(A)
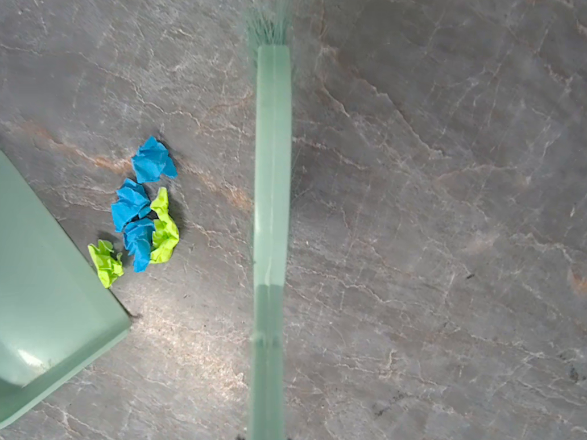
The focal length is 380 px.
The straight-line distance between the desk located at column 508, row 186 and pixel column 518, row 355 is 11.6 cm.
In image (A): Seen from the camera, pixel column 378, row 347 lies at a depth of 27.8 cm.
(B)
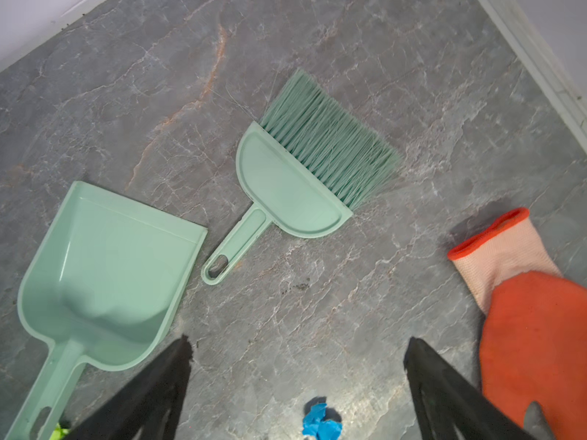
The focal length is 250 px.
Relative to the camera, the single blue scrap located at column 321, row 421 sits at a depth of 20.9 cm.
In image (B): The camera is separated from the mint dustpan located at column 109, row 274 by 24.6 cm.
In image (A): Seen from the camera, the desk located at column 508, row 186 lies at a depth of 26.7 cm.
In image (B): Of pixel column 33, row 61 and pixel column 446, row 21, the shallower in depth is pixel column 446, row 21.
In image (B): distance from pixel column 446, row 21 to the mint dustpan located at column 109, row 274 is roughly 39.1 cm
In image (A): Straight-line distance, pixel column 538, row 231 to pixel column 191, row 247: 23.5 cm.
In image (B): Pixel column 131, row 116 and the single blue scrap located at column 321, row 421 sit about 32.1 cm from each other.
